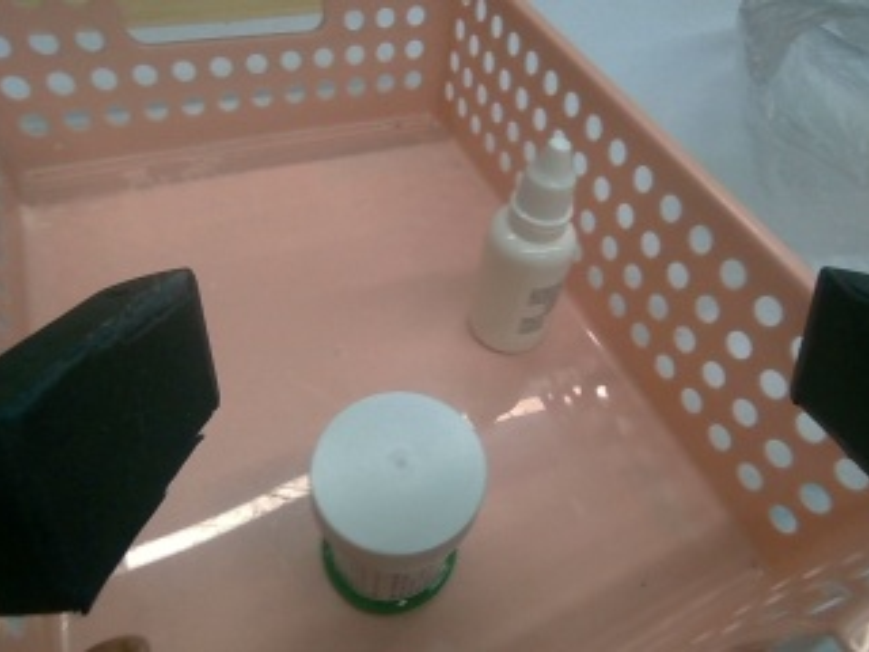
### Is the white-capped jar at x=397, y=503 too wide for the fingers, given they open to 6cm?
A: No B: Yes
A: No

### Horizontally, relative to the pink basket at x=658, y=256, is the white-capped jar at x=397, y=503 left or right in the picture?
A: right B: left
B: left

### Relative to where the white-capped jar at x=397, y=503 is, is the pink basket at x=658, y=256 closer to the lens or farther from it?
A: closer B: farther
B: farther

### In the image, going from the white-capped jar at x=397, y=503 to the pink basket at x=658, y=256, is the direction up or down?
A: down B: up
B: up

